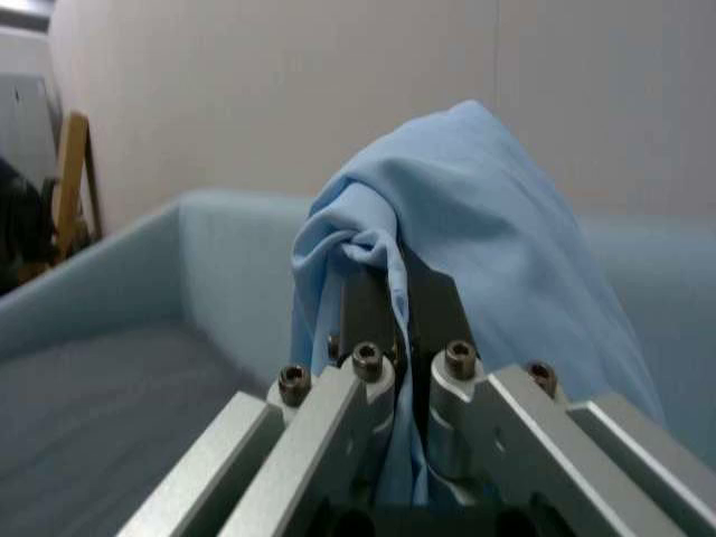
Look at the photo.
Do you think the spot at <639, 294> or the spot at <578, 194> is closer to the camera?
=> The spot at <639, 294>.
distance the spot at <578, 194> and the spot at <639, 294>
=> 18.4 cm.
